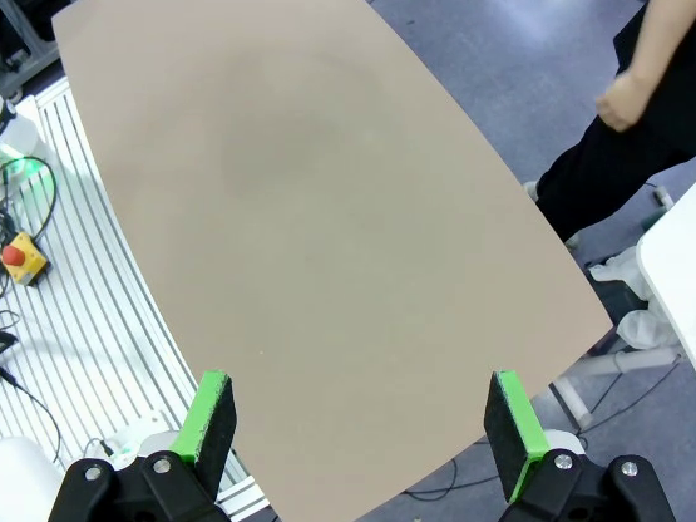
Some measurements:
**Depth reading at the red stop button @ (19, 254)?**
70.8 cm

**Depth reading at the surface at (250, 30)?**
78.5 cm

**Depth reading at the surface at (534, 133)?**
178.6 cm

**Depth reading at the surface at (223, 247)?**
67.0 cm

**Depth reading at the surface at (187, 84)?**
74.6 cm

**Depth reading at the surface at (534, 9)?**
201.3 cm

**Report the depth difference of the surface at (15, 103) with respect to the surface at (123, 363).**
92.7 cm

**Determine the distance from the red stop button @ (19, 254) to the surface at (15, 103).**
156.2 cm

